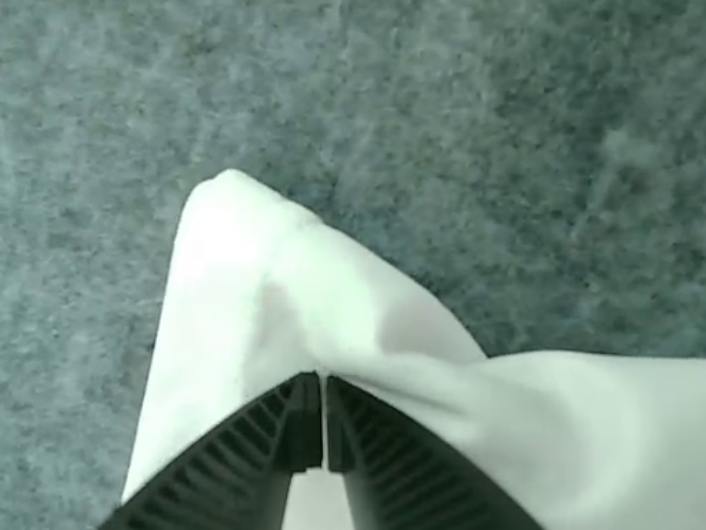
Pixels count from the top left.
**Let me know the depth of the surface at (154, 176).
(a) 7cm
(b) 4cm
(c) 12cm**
c

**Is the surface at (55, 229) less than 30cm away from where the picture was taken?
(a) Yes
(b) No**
a

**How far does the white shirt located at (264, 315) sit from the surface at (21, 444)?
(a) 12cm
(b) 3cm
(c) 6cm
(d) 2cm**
c

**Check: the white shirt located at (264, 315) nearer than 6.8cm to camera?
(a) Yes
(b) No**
b

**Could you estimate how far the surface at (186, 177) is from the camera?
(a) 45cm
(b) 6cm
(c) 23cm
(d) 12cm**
d

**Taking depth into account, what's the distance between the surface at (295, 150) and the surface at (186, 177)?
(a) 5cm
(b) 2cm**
b

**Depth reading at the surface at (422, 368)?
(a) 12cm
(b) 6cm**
a

